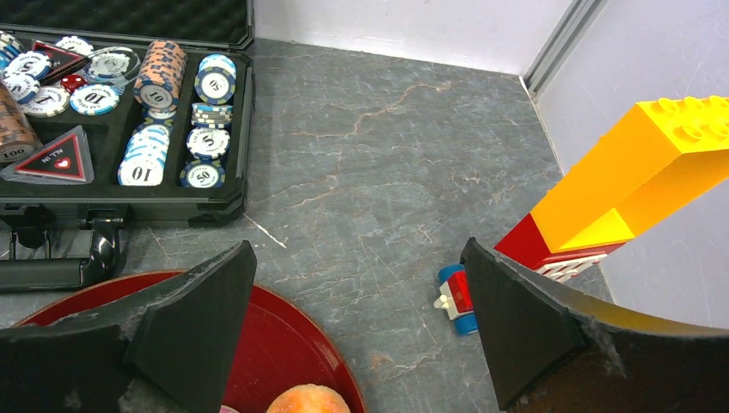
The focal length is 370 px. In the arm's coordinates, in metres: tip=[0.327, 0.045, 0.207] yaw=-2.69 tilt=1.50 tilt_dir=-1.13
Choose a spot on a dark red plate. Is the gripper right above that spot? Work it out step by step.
Dark red plate: pixel (287, 354)
Where the gripper would land: (322, 360)
Gap right in the picture ≈ -0.028 m
Gap up in the picture ≈ 0.004 m
Picture right, in the arm's axes = (cos(yaw), sin(yaw)) = (cos(-2.69), sin(-2.69)) = (-0.900, -0.436)
Picture up, in the arm's axes = (-sin(yaw), cos(yaw)) = (0.436, -0.900)
Move = gap right · picture right + gap up · picture up = -0.028 · (-0.900, -0.436) + 0.004 · (0.436, -0.900) = (0.027, 0.009) m
Target = tip + move = (0.327, 0.045) + (0.027, 0.009) = (0.354, 0.054) m
Distance to move = √(0.027² + 0.009²) = 0.028 m
Lined up (within 0.02 m)? 0.028 ≥ 0.02, so no
